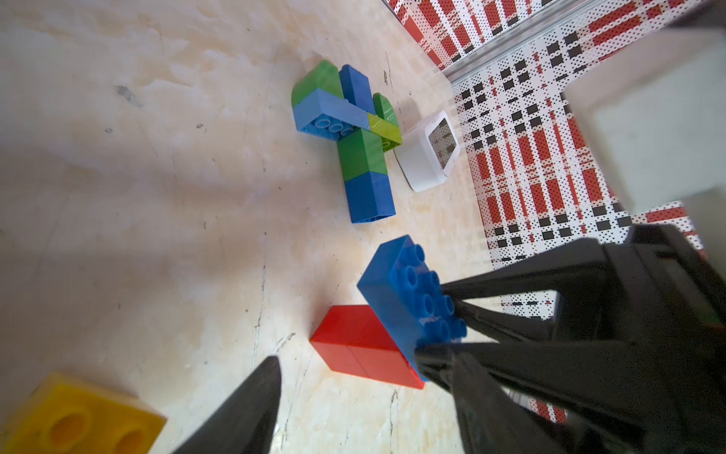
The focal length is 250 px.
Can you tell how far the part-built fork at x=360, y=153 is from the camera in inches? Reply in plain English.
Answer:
Roughly 9.1 inches from the viewpoint.
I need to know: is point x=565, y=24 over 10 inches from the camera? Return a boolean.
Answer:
True
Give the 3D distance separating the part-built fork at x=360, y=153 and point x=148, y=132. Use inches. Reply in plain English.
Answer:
The distance is about 5.9 inches.
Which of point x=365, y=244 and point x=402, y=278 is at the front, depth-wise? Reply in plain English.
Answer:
Point x=402, y=278 sits closer.
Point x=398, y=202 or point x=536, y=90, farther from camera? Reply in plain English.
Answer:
Point x=536, y=90 lies farther out.
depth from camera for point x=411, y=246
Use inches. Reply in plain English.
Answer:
Maybe 4.9 inches.
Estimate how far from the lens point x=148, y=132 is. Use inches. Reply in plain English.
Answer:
It's about 5.1 inches away.
